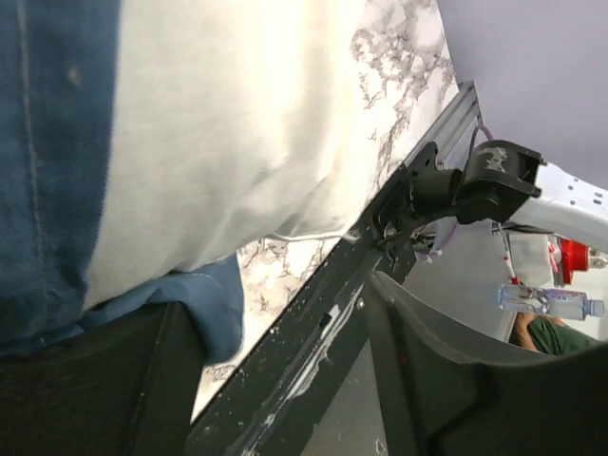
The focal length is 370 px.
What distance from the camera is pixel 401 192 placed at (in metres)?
0.480

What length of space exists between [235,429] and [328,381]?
11.7 cm

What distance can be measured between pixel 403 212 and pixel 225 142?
1.404ft

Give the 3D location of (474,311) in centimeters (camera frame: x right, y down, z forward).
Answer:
(31.8, 14.9, 70.6)

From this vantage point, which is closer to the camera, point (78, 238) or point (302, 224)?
point (78, 238)

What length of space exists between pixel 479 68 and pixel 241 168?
69.9cm

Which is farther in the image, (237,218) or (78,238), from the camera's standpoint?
(237,218)

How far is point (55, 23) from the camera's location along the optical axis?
0.132ft

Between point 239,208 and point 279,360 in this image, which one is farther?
point 279,360

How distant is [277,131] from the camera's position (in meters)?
0.090

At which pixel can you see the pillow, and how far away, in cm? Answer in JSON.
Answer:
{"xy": [228, 133], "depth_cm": 7.5}

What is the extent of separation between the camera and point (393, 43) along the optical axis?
0.482m

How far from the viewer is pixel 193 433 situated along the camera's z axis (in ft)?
0.910

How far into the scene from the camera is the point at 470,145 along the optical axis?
0.676m

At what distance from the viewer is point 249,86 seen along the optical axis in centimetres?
7.1

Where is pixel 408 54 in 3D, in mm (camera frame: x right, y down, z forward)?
(141, -247, 512)

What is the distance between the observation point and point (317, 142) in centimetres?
10.8

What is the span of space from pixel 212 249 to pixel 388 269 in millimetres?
382

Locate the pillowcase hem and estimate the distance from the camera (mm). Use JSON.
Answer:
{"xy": [204, 304], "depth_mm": 122}
